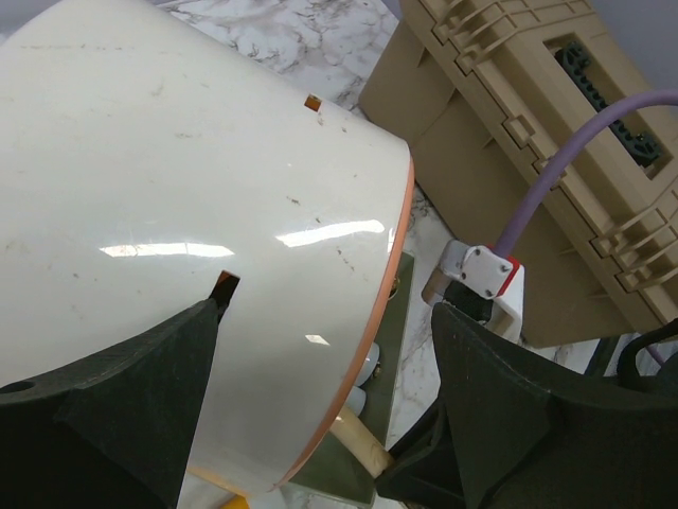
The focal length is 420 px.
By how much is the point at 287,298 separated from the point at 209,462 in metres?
0.08

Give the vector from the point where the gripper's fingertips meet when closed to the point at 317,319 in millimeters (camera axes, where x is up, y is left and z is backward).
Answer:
(-5, 3, -14)

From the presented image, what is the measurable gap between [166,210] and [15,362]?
6.8cm

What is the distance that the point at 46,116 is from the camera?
14.5 cm

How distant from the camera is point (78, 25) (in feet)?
0.55

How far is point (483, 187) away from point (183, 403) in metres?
0.43

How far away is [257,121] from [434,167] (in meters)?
0.38

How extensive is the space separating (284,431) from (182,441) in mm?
58

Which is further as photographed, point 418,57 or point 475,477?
point 418,57

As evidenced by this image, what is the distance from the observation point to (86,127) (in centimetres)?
14.9

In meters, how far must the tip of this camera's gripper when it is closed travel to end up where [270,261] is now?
0.03

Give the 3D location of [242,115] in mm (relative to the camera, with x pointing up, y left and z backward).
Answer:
(62, 43, -177)

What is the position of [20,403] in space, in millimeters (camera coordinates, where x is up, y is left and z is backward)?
(-21, 48, -61)

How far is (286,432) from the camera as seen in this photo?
0.17m

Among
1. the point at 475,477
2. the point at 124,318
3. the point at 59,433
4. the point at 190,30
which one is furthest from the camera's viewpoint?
the point at 190,30

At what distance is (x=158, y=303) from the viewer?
0.14 meters

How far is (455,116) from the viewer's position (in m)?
0.46

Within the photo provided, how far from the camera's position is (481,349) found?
0.325 feet

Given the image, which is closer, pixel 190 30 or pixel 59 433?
pixel 59 433

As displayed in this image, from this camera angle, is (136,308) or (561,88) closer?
(136,308)

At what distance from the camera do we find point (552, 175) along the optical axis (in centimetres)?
17.1

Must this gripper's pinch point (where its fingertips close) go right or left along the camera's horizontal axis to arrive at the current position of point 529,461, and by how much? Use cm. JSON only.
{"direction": "right", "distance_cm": 4.0}

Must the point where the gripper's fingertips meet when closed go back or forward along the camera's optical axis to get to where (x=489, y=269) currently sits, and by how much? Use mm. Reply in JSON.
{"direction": "forward", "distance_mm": 30}

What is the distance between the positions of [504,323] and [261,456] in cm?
12.3

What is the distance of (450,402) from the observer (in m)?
0.12

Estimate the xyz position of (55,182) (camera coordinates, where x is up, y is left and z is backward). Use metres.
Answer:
(0.026, 0.098, -0.140)

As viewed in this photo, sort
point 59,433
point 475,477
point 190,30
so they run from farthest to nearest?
point 190,30, point 475,477, point 59,433
